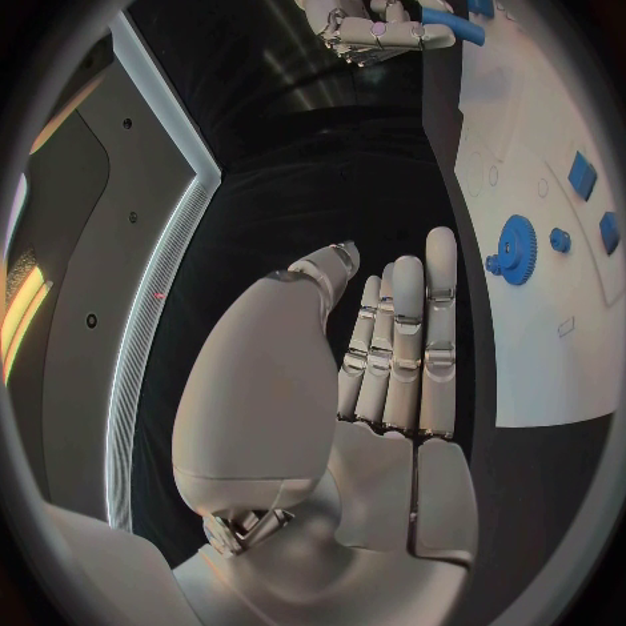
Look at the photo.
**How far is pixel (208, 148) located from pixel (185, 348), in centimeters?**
approx. 137.3 cm

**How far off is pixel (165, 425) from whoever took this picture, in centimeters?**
approx. 76.9 cm

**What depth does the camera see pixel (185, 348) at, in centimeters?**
approx. 88.9 cm

